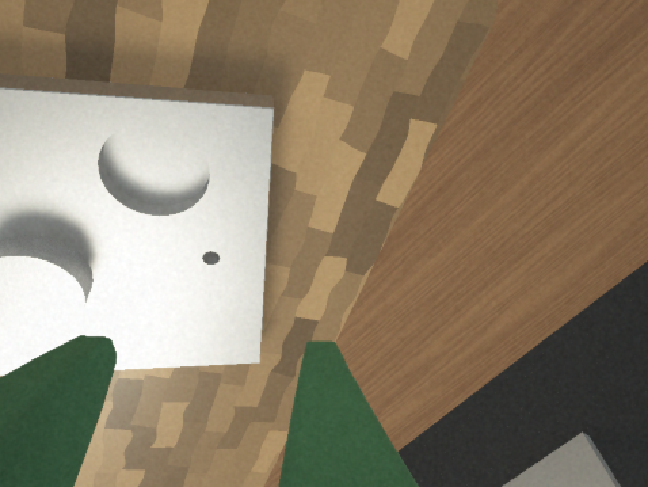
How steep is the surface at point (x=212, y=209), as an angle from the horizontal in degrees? 0
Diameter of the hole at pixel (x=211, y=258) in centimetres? 1
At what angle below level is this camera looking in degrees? 54
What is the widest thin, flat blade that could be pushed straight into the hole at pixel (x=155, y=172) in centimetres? 5
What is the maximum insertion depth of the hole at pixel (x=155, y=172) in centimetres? 1
